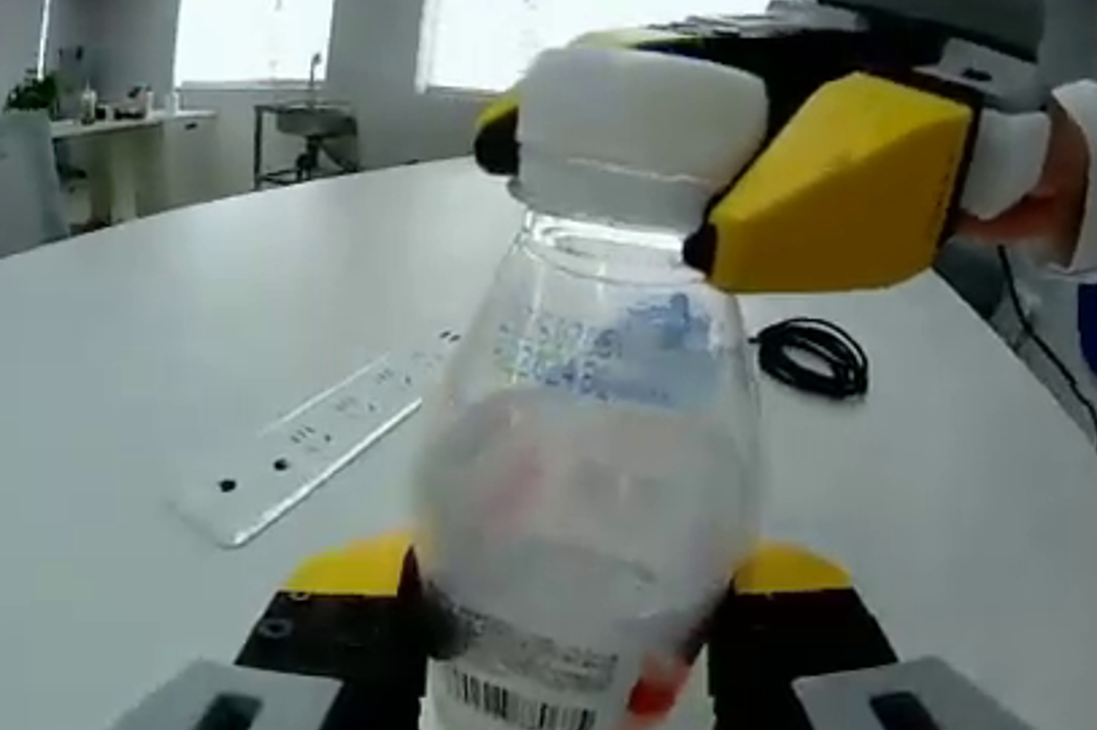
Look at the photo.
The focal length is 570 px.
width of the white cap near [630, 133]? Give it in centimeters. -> 2.1 cm
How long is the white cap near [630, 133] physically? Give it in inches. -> 1.1 in
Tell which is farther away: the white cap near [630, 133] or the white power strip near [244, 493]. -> The white power strip
